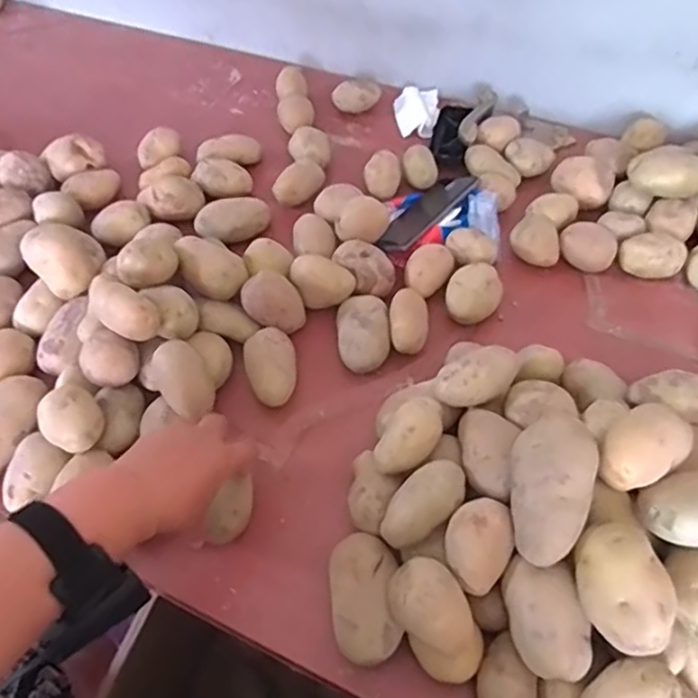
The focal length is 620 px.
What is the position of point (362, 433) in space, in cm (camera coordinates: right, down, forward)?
(1.4, 8.4, 61.8)

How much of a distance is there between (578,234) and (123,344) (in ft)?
1.646

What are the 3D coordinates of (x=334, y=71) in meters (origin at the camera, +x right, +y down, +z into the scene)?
(-0.024, -0.447, 1.003)

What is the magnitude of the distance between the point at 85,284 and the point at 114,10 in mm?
723

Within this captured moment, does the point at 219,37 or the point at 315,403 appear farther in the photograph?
the point at 219,37

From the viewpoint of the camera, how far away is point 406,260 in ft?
2.310

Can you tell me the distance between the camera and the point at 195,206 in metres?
0.780

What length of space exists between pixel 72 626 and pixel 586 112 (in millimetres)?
837

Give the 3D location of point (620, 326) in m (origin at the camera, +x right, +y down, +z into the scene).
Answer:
(0.294, -0.024, 0.673)

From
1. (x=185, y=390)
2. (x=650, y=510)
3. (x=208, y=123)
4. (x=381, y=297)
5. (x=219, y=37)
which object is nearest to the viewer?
(x=650, y=510)

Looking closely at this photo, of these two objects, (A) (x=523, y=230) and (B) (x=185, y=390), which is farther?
(A) (x=523, y=230)

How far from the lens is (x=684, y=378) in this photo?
0.540 metres

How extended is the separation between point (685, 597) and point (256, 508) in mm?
349

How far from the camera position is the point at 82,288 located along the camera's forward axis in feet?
2.196

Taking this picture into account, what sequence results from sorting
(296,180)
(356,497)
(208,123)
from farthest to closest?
(208,123), (296,180), (356,497)

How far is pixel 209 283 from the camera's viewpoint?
2.106 feet

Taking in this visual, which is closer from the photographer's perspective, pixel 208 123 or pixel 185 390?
pixel 185 390

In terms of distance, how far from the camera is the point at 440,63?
889mm

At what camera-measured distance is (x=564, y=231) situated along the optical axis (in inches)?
28.07

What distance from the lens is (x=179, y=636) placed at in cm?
88.0

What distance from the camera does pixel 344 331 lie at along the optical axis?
65.2 centimetres

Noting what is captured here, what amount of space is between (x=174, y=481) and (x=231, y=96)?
709mm

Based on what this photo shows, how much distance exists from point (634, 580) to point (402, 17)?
0.772m
